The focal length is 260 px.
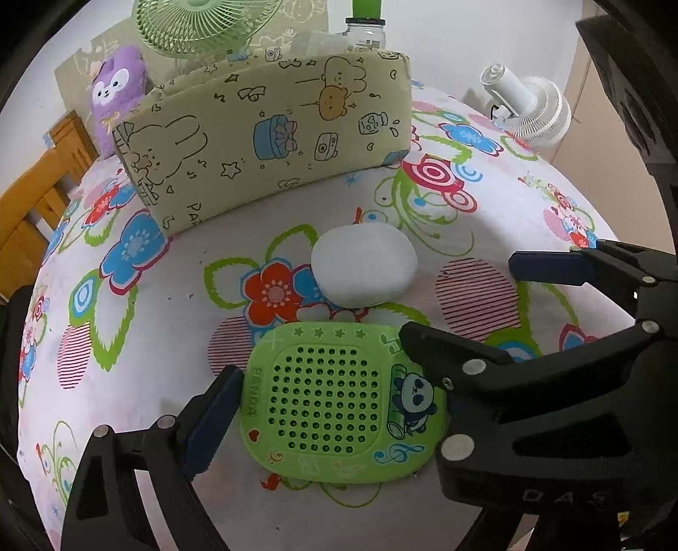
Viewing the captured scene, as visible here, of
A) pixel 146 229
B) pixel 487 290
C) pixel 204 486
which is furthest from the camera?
pixel 146 229

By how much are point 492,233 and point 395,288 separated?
3.99 inches

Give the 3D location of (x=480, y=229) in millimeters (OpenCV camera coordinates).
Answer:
(101, -48, 165)

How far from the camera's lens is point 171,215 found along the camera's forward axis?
0.145 metres

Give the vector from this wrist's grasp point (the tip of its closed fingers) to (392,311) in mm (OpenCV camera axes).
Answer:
(26, -27, 2)

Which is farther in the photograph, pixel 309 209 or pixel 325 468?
pixel 309 209

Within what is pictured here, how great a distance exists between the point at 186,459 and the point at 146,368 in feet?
0.281

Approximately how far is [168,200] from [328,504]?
0.638 feet

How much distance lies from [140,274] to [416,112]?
366mm

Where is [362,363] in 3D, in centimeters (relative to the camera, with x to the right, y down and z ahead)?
(0.9, 3.0, 11.3)

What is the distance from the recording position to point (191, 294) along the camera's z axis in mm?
139

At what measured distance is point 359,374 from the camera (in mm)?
109

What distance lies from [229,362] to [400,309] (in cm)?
9.2

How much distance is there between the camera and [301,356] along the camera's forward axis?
11.3cm

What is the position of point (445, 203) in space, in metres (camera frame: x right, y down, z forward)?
(0.079, -0.070, 0.178)

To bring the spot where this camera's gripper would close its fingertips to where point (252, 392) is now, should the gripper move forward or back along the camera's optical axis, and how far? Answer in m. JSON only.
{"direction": "back", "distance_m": 0.025}

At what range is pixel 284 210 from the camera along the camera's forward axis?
172 mm

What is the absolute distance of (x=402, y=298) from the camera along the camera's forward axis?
5.38 inches

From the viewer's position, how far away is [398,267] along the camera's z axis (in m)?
0.128

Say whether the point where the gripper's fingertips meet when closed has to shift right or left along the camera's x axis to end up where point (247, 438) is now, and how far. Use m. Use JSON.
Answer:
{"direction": "left", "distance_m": 0.040}

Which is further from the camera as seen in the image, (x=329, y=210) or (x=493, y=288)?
(x=329, y=210)

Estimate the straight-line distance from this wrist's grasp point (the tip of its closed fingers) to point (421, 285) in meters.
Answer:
0.062

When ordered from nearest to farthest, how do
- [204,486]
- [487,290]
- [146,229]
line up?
[204,486] → [487,290] → [146,229]

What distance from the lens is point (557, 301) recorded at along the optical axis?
135mm

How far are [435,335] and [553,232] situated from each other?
0.187 m

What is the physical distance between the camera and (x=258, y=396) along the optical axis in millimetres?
104

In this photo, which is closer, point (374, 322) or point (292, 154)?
point (374, 322)
